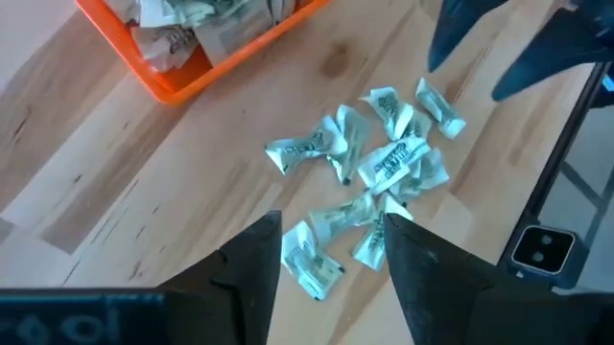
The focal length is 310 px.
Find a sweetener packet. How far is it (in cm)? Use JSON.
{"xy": [289, 151], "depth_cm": 23.5}
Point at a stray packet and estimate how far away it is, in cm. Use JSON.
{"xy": [314, 268], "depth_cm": 23.9}
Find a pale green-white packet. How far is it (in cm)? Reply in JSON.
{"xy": [355, 126], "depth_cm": 25.4}
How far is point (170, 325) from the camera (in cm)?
3.7
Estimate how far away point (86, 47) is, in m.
0.196
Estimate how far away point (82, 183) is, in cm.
19.5
